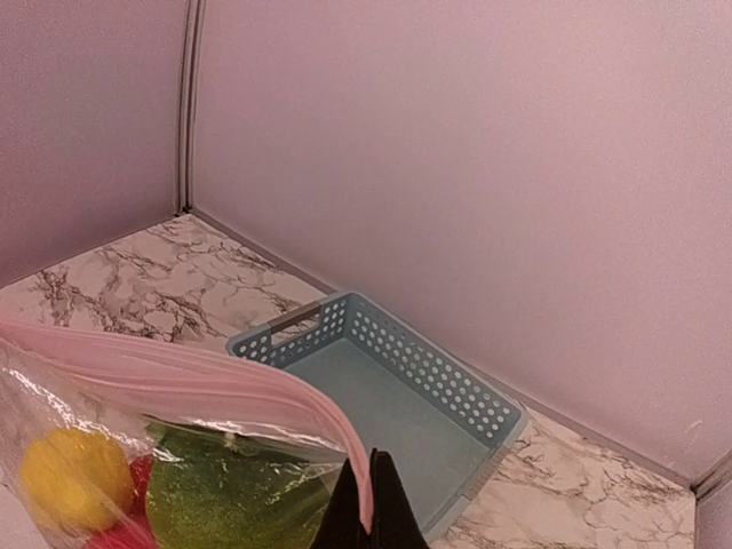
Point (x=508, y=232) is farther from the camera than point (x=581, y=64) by thirteen centimetres.
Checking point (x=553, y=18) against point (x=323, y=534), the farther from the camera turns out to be point (x=553, y=18).
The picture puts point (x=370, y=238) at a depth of sixty-three centimetres.
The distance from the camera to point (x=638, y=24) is thirty-one centimetres.
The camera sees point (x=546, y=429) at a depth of forty-nine centimetres.
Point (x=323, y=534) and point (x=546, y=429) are fifty-four centimetres apart.
